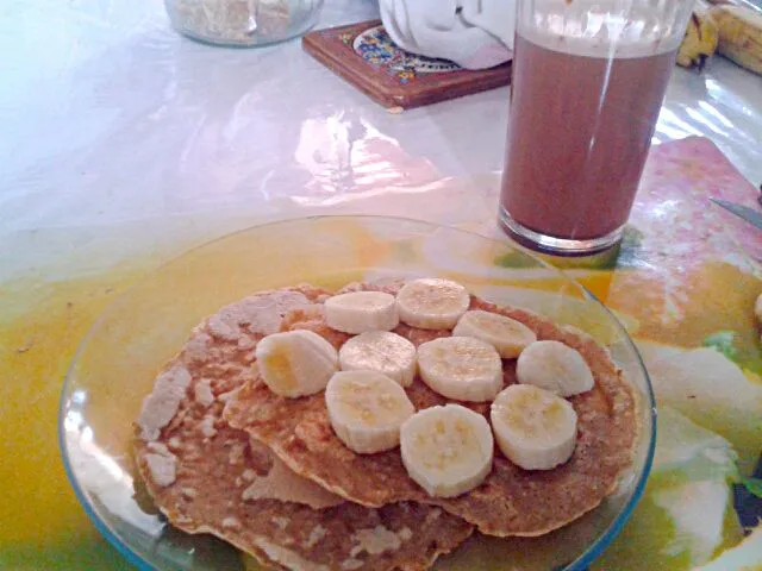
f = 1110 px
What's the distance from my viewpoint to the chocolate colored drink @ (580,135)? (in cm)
Estimated at 49.3 centimeters.
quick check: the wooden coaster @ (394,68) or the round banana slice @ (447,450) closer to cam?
Going with the round banana slice.
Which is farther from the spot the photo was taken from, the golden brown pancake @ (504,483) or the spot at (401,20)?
It would be the spot at (401,20).
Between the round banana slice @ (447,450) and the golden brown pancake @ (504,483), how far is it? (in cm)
roughly 2.3 centimeters
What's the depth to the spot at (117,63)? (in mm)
Close to 711 millimeters.
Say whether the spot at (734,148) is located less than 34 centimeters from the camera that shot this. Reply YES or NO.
NO
